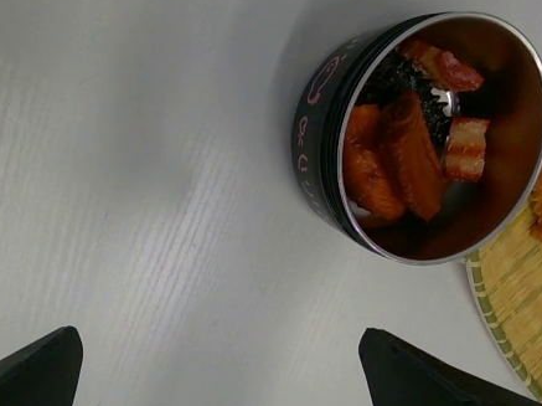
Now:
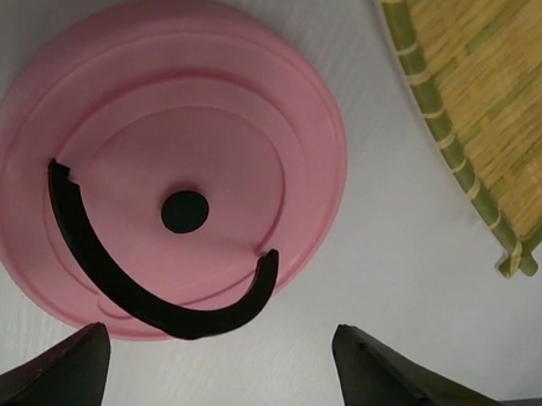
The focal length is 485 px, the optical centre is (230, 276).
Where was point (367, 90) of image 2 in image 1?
[468, 328]
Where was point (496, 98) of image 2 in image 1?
[533, 333]
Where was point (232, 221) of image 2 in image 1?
hidden
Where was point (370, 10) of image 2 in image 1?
[469, 296]
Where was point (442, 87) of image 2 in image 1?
[505, 328]
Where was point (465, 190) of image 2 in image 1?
[523, 380]
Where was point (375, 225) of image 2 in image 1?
hidden
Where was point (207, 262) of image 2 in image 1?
out of view
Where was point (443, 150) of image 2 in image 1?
[508, 358]
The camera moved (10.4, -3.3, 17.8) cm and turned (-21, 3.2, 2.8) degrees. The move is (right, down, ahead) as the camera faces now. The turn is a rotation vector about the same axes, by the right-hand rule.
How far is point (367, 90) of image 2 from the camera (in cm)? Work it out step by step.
In image 1: (468, 328)
Lens distortion: small
Corrected for the turn = (468, 328) rotated by (21, -3.2, -2.8) degrees = (440, 137)
Disparity in x = 440 - 367 = 73 px
Pixels from centre = 440 - 230 = 210 px
Depth = (focal length × move right - pixels from centre × move ahead) / disparity = (485 × 10.4 - 210 × 17.8) / 73 = (5044 - 3738) / 73 = 1306 / 73 = 17.9 cm
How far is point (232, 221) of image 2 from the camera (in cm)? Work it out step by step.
In image 1: hidden, so can't triangulate
Estimated depth ≈ 17.4 cm
